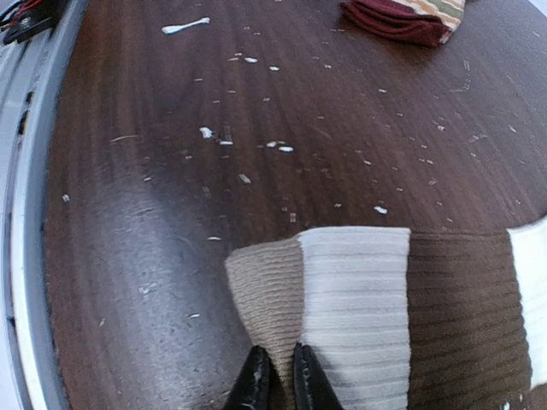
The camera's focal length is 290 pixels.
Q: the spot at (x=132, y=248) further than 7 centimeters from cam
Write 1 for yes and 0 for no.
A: 1
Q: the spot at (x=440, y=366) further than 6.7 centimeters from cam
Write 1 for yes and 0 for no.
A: 1
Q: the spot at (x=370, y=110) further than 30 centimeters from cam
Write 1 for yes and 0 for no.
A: 0
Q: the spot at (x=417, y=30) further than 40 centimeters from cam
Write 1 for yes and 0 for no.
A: 0
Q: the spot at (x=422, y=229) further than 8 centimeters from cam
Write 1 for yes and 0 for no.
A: 1
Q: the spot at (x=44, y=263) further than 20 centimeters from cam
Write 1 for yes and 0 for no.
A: 0
